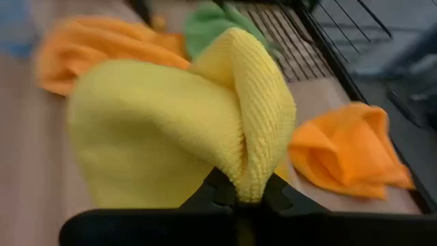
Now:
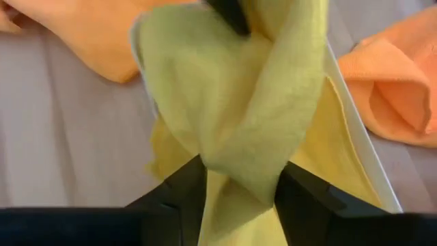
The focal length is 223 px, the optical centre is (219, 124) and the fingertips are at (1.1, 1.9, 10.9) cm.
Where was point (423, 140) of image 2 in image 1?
[345, 189]
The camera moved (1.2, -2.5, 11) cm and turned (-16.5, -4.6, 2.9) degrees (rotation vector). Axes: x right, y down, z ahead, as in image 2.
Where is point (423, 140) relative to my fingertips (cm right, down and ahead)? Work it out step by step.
In image 1: (345, 189)
Lens distortion: small
With the camera's turn undone = (345, 189) rotated by (16.5, 4.6, -2.9) degrees = (366, 118)
Disparity in x = 366 - 423 = -57 px
Pixels from centre = 366 - 219 = 147 px
Depth = (focal length · move right - pixels from centre · move ahead) / disparity = (223 · 1.2 - 147 · 11) / (-57) = (267.6 - 1617) / (-57) = -1349.4 / (-57) = 23.7 cm
Right of the camera ≈ 22.0 cm
Down from the camera ≈ 1.7 cm
From the fingertips = (right, down, depth) - fingertips = (22.0, 1.7, 23.7) - (1.1, 1.9, 10.9) = (20.9, -0.2, 12.8) cm
Between the fingers? no
